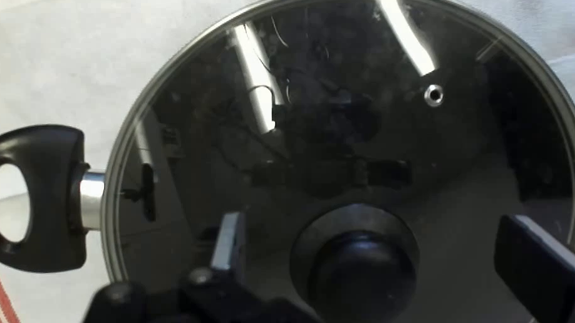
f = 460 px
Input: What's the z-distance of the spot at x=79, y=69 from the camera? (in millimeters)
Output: Approximately 326 millimeters.
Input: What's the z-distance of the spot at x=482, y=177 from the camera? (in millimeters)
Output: Approximately 214 millimeters.
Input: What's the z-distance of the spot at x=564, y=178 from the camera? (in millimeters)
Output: Approximately 217 millimeters.
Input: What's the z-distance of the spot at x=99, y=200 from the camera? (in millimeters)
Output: Approximately 249 millimeters.
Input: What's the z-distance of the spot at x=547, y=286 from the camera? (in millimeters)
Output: Approximately 131 millimeters.
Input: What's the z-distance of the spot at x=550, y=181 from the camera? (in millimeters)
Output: Approximately 217 millimeters.
